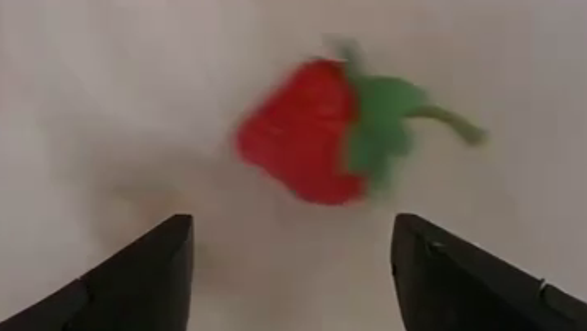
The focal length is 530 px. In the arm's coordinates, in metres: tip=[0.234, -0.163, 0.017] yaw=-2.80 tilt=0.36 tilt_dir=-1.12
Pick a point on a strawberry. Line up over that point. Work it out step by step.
Strawberry: at (326, 133)
Going straight down, the gripper lands at: (292, 226)
Offset right in the image ≈ 0.007 m
Offset up in the image ≈ 0.023 m
Image right, in the arm's axes = (cos(yaw), sin(yaw)) = (cos(-2.80), sin(-2.80)) = (-0.942, -0.335)
Image up, in the arm's axes = (-sin(yaw), cos(yaw)) = (0.335, -0.942)
Move = offset right × image right + offset up × image up = 0.007 × (-0.942, -0.335) + 0.023 × (0.335, -0.942) = (0.001, -0.024) m
New position = tip + move = (0.234, -0.163) + (0.001, -0.024) = (0.235, -0.187) m
Length of the move = √(0.001² + (-0.024)²) = 0.024 m
Lined up before moving (within 0.02 m)? 0.024 ≥ 0.02, so no
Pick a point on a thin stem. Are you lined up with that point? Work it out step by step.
Thin stem: at (470, 133)
Going straight down, the gripper lands at: (292, 226)
Offset right in the image ≈ 0.044 m
Offset up in the image ≈ 0.023 m
Image right, in the arm's axes = (cos(yaw), sin(yaw)) = (cos(-2.80), sin(-2.80)) = (-0.942, -0.335)
Image up, in the arm's axes = (-sin(yaw), cos(yaw)) = (0.335, -0.942)
Move = offset right × image right + offset up × image up = 0.044 × (-0.942, -0.335) + 0.023 × (0.335, -0.942) = (-0.034, -0.036) m
New position = tip + move = (0.234, -0.163) + (-0.034, -0.036) = (0.200, -0.199) m
Length of the move = √((-0.034)² + (-0.036)²) = 0.050 m
Lined up (within 0.02 m)? 0.050 ≥ 0.02, so no
